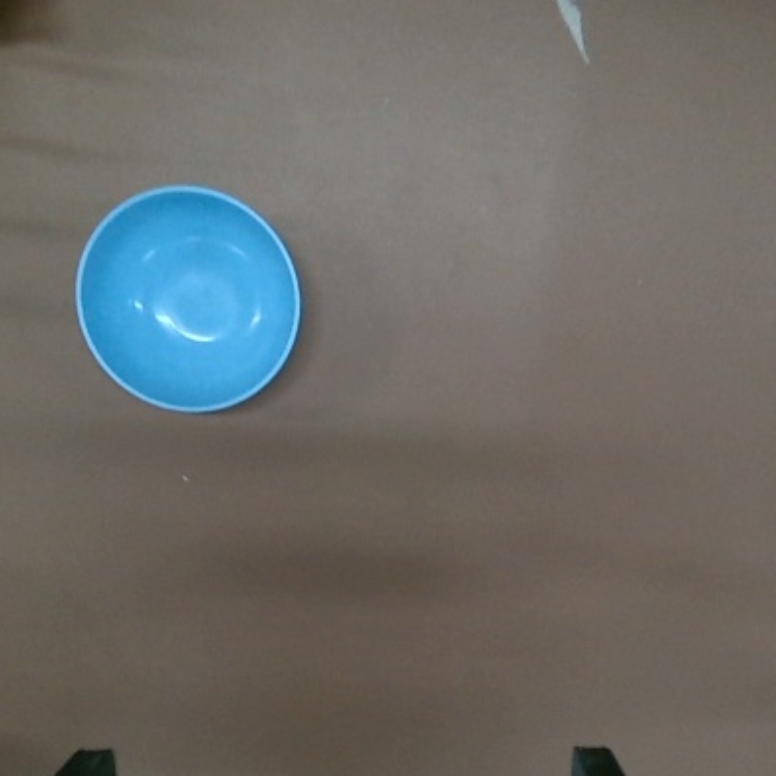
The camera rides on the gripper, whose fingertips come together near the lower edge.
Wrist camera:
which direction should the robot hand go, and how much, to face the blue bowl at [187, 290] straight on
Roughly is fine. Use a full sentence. The horizontal and vertical correction to target the blue bowl is 13 cm left and 15 cm up.
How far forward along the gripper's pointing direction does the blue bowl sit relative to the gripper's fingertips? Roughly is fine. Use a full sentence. The forward distance from the fingertips along the approach axis to the blue bowl is 35 cm.
